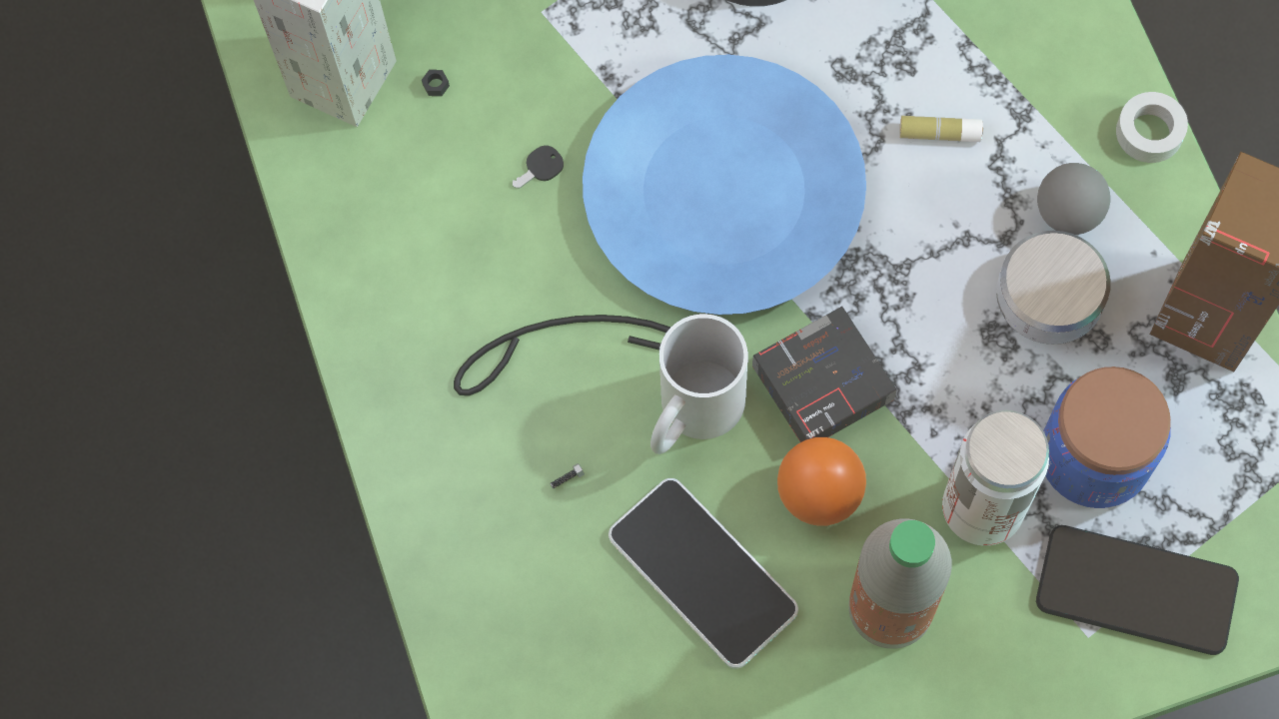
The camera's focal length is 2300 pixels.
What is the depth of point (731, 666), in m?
1.708
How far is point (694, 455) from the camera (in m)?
1.771
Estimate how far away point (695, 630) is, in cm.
171.8
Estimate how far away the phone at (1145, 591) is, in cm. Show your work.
Physical span ≈ 14.2 cm
Edge pixels: (1044, 566), (1232, 613)
Span in pixels = √((1232 - 1044)² + (613 - 566)²) = 194 px
Distance = focal length · physical span / span in pixels = 2300 · 14.2 / 194 = 168.4 cm
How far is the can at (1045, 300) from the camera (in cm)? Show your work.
Physical span ≈ 8.9 cm
Edge pixels: (1027, 338), (1078, 237)
Span in pixels = √((1078 - 1027)² + (338 - 237)²) = 113 px
Distance = focal length · physical span / span in pixels = 2300 · 8.9 / 113 = 181.2 cm
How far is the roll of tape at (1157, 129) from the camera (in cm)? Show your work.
Physical span ≈ 5.3 cm
Edge pixels: (1121, 111), (1181, 141)
Span in pixels = √((1181 - 1121)² + (141 - 111)²) = 67 px
Distance = focal length · physical span / span in pixels = 2300 · 5.3 / 67 = 181.9 cm
